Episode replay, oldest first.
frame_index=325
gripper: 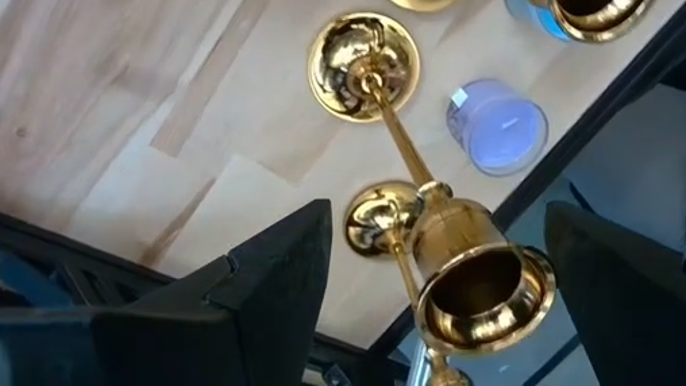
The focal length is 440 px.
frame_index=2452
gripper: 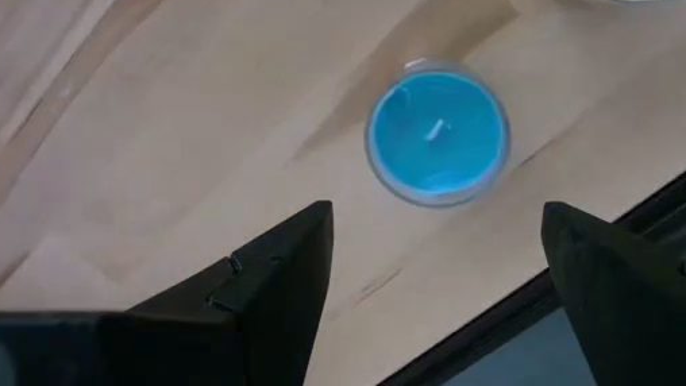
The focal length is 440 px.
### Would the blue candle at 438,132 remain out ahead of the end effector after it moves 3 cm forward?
Yes

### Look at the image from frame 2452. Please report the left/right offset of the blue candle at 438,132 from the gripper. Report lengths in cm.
Right 0.5 cm

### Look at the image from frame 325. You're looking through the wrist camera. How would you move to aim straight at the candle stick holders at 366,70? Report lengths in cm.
Left 2.9 cm, up 0.9 cm

